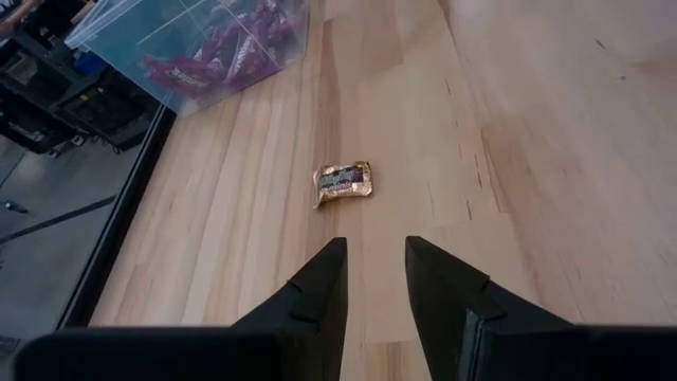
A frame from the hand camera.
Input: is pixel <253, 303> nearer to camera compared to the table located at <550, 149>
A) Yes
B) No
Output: B
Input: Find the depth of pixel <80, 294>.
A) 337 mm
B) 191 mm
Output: A
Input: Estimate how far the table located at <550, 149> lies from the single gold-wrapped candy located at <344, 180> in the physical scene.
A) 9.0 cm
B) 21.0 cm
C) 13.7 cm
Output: C
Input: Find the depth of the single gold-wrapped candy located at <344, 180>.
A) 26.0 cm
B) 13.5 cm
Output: A
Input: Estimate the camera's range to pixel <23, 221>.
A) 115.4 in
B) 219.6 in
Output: A
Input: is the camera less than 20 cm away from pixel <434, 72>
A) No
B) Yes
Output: A
